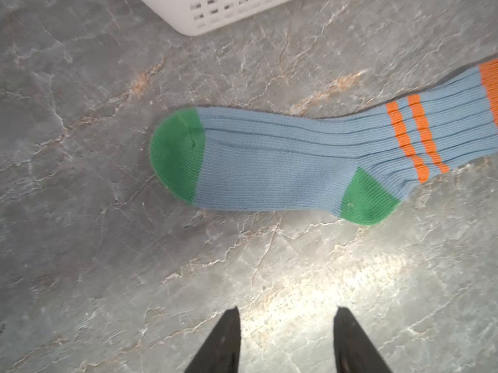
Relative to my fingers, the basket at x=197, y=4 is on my left.
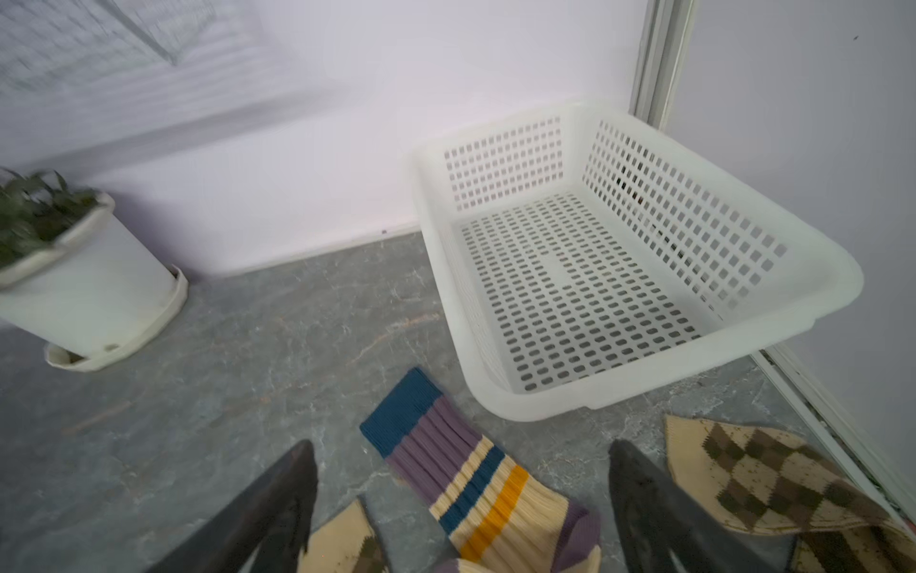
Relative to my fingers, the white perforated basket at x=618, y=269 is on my right.
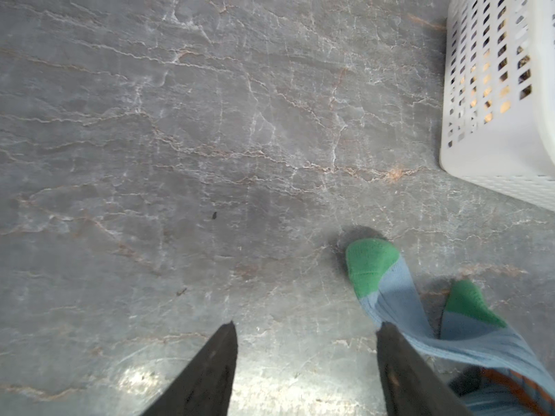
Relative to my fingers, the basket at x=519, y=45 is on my right.
